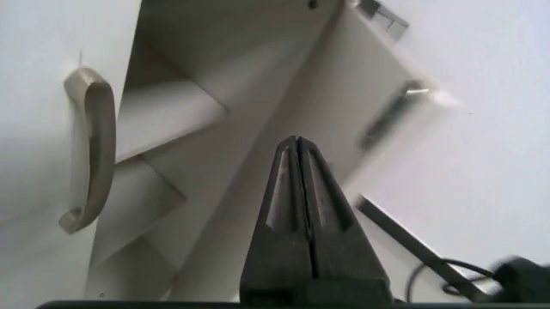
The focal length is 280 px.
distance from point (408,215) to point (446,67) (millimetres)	462
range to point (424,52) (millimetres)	848
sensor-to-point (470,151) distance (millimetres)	896
